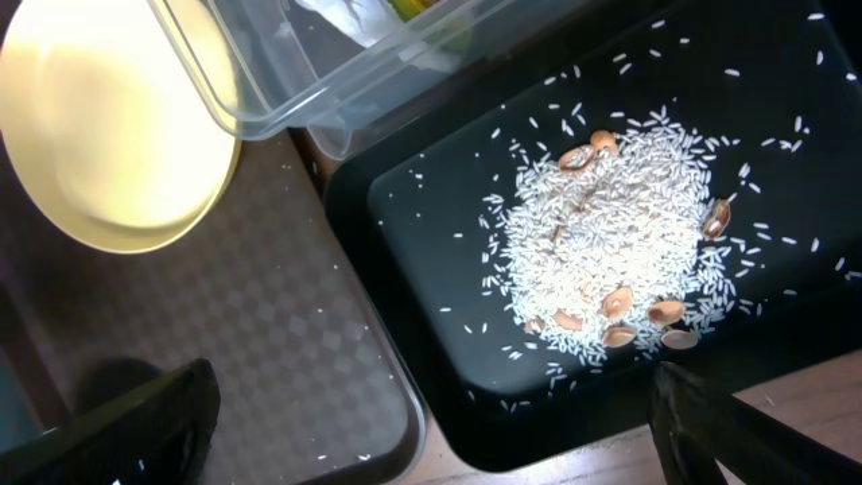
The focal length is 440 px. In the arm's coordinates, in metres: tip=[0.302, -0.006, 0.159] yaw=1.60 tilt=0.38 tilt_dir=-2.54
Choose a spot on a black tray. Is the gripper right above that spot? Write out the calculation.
Black tray: at (420, 270)
Spot straight below the gripper: (489, 269)
Error right in the image ≈ -0.042 m
Error up in the image ≈ -0.003 m
Image right, in the arm's axes = (cos(yaw), sin(yaw)) = (cos(1.60), sin(1.60)) = (-0.029, 1.000)
Image up, in the arm's axes = (-sin(yaw), cos(yaw)) = (-1.000, -0.029)
Move = error right × image right + error up × image up = -0.042 × (-0.029, 1.000) + (-0.003) × (-1.000, -0.029) = (0.004, -0.042) m
Target = tip + move = (0.302, -0.006) + (0.004, -0.042) = (0.306, -0.048) m
Length of the move = √(0.004² + (-0.042)²) = 0.042 m
Lined up (within 0.02 m)? 0.042 ≥ 0.02, so no
